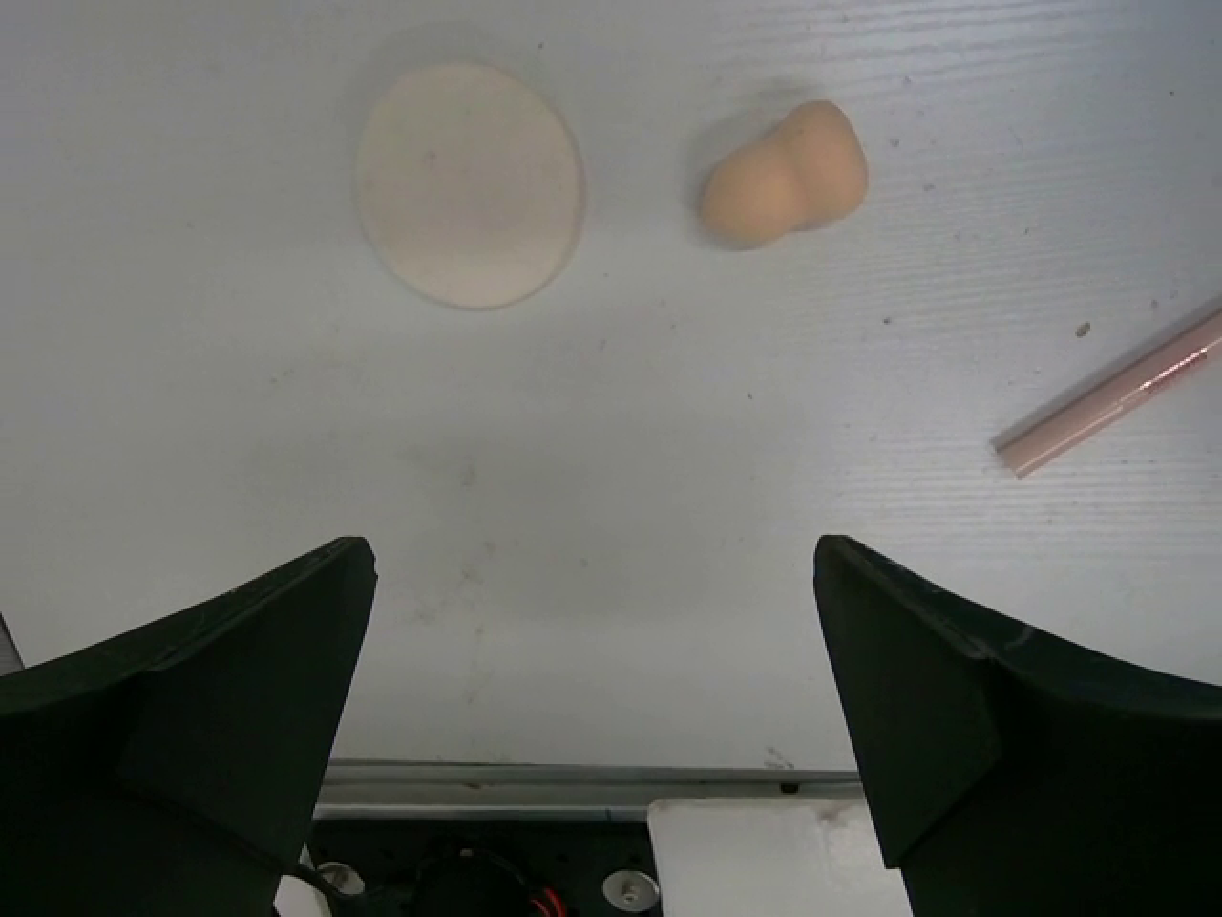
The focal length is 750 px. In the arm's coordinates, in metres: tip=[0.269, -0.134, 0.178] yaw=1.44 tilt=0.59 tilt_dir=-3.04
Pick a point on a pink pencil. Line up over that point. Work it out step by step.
Pink pencil: at (1190, 352)
Where the gripper would land: (663, 385)
Offset right in the image ≈ 0.193 m
Offset up in the image ≈ 0.017 m
Image right, in the arm's axes = (cos(yaw), sin(yaw)) = (cos(1.44), sin(1.44)) = (0.130, 0.991)
Image up, in the arm's axes = (-sin(yaw), cos(yaw)) = (-0.991, 0.130)
Move = offset right * image right + offset up * image up = 0.193 * (0.130, 0.991) + 0.017 * (-0.991, 0.130) = (0.008, 0.193) m
Target = tip + move = (0.269, -0.134) + (0.008, 0.193) = (0.277, 0.059) m
Length of the move = sqrt(0.008^2 + 0.193^2) = 0.193 m
Already lined up (within 0.02 m)? 0.193 >= 0.02, so no
